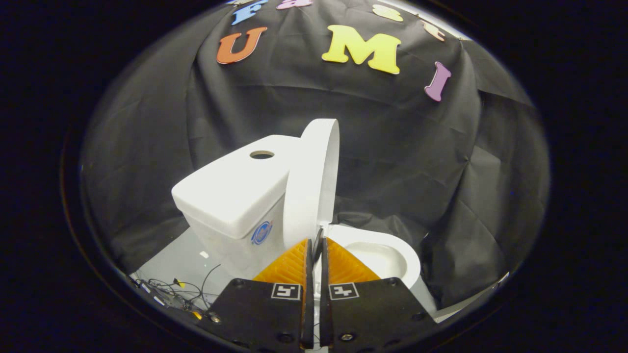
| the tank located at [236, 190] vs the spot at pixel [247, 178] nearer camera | The tank located at [236, 190]. |
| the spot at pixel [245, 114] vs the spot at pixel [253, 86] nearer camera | The spot at pixel [253, 86]. |
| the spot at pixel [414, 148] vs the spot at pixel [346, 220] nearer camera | The spot at pixel [414, 148]. |
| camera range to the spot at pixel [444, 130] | 69.1 cm. |
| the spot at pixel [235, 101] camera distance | 76.3 cm. |
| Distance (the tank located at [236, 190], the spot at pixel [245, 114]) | 87.1 cm. |
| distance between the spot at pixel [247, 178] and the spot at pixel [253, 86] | 84.3 cm. |
